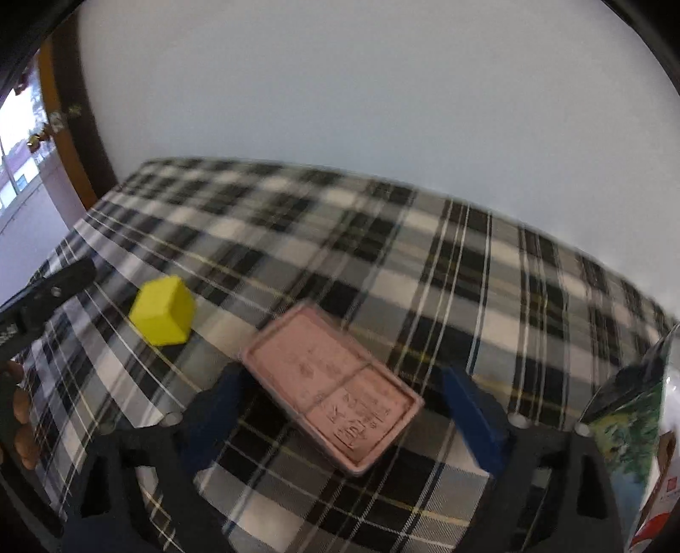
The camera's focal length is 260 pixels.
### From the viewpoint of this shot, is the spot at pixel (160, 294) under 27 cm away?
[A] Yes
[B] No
A

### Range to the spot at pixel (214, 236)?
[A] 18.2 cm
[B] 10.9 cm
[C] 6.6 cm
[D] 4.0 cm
A

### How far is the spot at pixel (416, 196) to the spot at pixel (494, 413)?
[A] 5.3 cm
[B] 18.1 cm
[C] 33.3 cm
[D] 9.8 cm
B

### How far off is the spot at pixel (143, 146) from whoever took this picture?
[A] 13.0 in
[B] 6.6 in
A

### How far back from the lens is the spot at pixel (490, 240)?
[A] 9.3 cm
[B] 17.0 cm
B

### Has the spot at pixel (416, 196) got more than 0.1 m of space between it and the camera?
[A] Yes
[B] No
A

